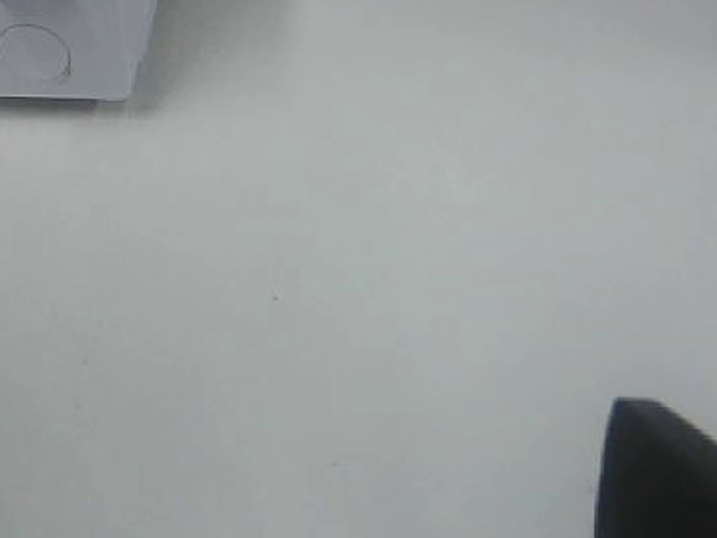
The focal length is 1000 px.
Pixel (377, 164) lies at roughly 51.3 centimeters from the camera.
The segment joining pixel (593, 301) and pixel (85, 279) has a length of 22.9 centimeters.
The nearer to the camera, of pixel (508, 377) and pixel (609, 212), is pixel (508, 377).
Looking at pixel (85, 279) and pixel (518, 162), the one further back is pixel (518, 162).
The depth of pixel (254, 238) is 47.3 centimeters.
